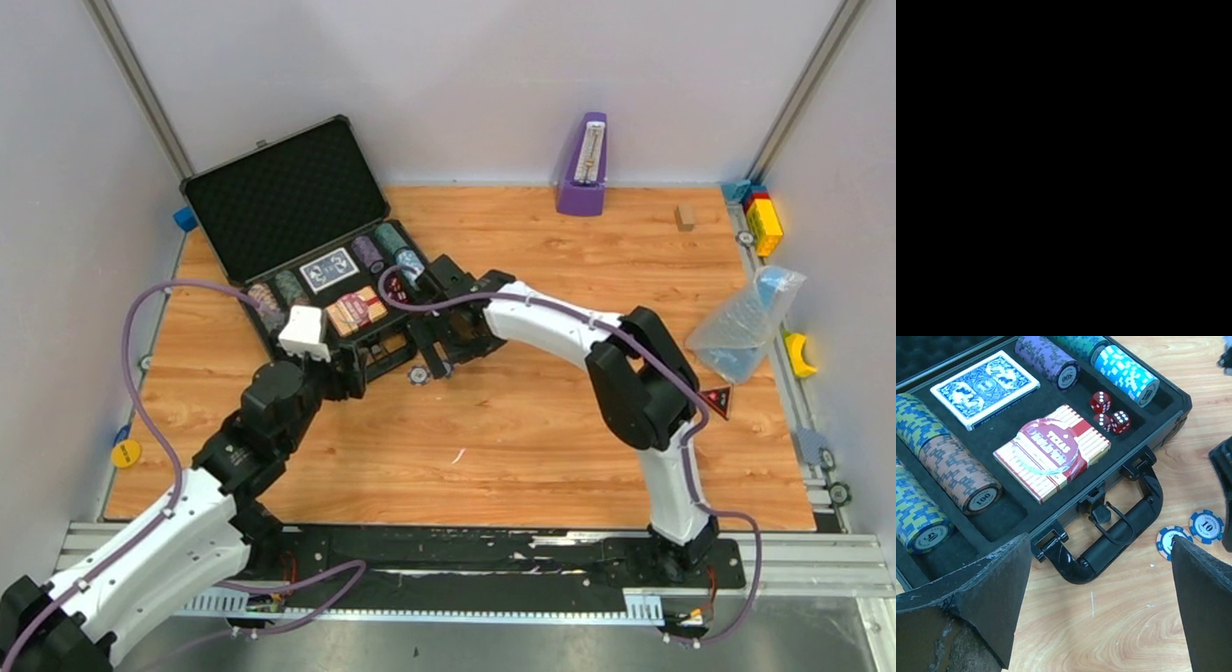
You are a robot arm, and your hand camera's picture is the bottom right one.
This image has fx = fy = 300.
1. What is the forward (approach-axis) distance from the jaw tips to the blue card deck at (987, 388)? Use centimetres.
Around 20.7 cm forward.
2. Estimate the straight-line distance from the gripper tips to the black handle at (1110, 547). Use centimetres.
13.8 cm.
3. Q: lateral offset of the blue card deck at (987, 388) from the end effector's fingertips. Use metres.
0.119 m left or so.
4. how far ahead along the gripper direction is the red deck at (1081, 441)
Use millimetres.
Around 148 mm to go.
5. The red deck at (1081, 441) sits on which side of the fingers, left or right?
The answer is left.
